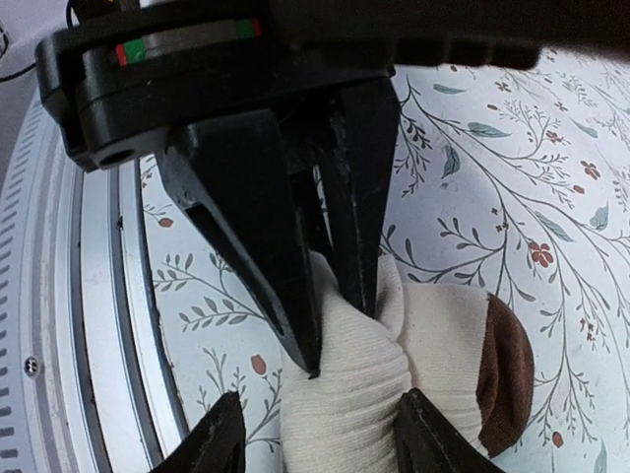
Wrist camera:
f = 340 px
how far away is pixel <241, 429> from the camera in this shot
9.3 centimeters.
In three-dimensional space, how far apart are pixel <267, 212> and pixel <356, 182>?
2.5 centimeters.
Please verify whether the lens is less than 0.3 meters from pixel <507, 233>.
Yes.
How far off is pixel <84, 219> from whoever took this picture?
16.5 centimeters.
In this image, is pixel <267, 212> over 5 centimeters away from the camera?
Yes.
